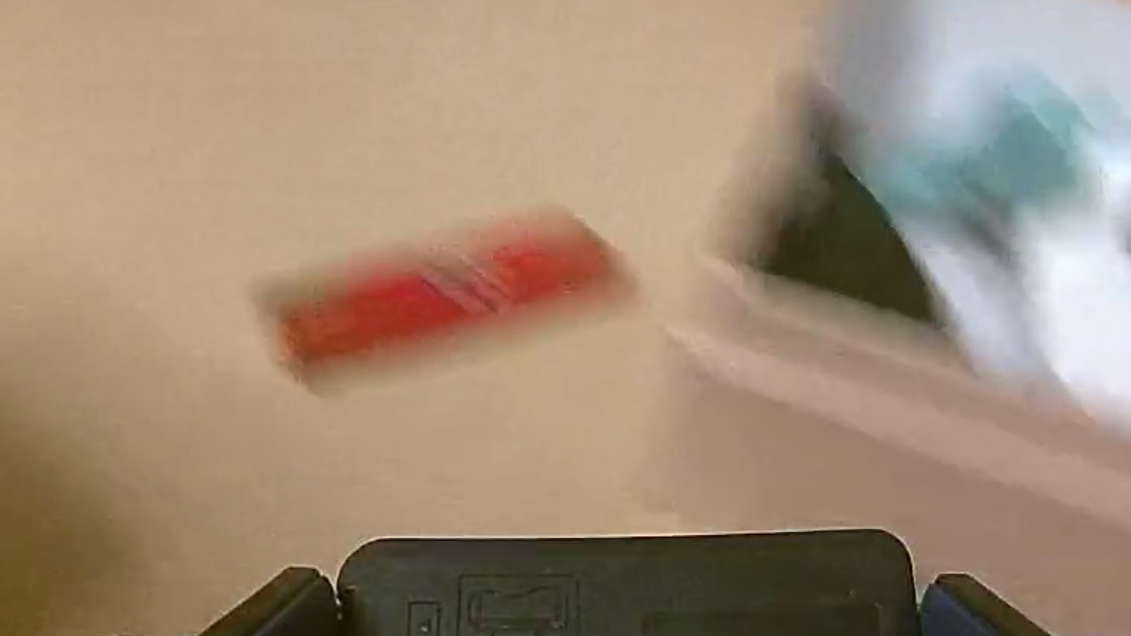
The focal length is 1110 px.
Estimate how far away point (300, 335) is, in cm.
25.0
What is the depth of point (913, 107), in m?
0.34
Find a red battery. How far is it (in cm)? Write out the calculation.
Location: (497, 272)
Edge pixels: (279, 332), (605, 244)
Size in pixels = √((605 − 279)² + (332 − 244)²) = 338 px
True size ≈ 8.5 cm
Distance = focal length × true size ÷ size in pixels = 1110 × 8.5 ÷ 338 = 27.9 cm
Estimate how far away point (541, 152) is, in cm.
30.7
